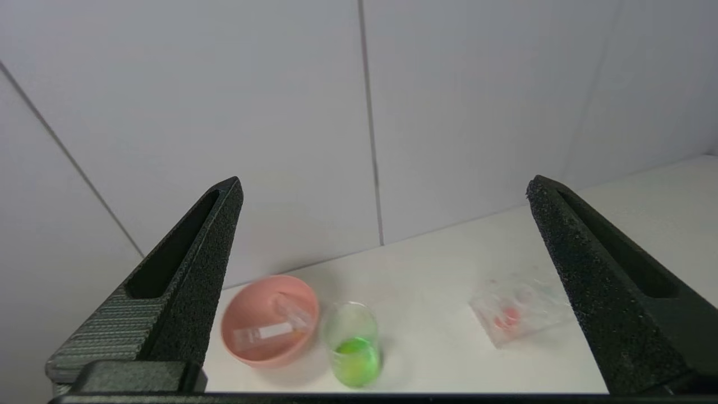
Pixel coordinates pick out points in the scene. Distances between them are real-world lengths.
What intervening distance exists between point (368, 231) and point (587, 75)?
460 millimetres

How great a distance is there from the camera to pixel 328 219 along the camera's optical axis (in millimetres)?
642

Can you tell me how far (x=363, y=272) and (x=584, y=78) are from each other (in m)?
0.512

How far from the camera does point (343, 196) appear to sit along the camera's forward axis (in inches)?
24.31

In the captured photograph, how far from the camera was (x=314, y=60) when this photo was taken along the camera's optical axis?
464mm

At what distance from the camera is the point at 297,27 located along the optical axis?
433mm

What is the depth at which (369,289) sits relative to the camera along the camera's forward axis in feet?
2.157

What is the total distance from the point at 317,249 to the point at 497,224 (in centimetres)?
36.8

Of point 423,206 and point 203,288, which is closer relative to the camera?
point 203,288

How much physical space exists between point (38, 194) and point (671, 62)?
39.91 inches

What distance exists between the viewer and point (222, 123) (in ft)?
1.578

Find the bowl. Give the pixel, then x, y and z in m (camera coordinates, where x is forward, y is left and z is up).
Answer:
[240,311], at (0.583, 0.185, -0.181)

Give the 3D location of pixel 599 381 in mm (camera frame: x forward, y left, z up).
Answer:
(498, -339, -254)

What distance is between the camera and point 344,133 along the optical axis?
0.542 metres

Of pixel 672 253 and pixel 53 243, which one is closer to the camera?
pixel 53 243

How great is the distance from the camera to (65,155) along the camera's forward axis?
1.477ft

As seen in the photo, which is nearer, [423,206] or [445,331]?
[445,331]

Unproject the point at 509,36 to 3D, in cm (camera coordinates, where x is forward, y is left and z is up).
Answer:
(51.7, -22.1, 23.5)
